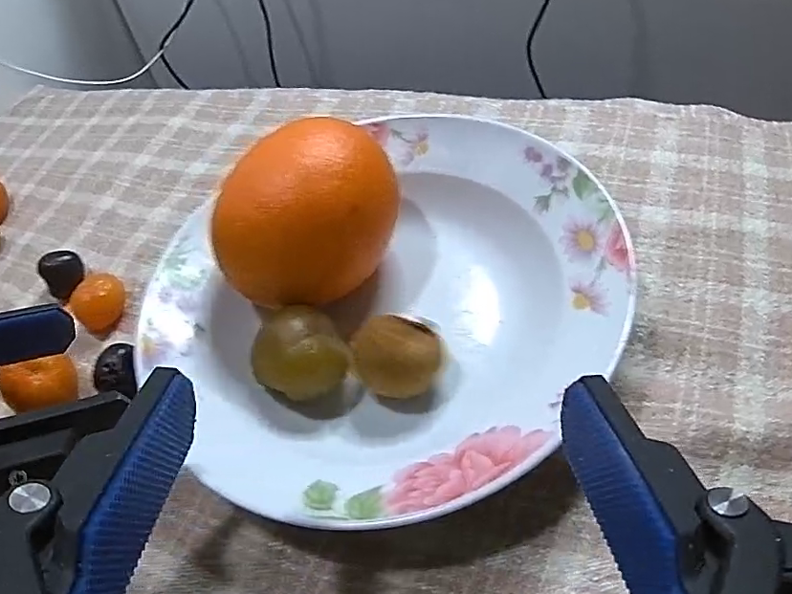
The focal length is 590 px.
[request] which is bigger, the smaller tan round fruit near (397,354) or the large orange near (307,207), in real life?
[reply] The large orange.
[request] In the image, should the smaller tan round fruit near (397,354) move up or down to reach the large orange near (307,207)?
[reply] Up.
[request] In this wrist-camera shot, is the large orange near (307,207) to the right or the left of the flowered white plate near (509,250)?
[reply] Left.
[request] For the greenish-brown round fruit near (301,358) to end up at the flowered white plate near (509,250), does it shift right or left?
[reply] Right.
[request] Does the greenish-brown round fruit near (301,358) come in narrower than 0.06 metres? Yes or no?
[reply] Yes.
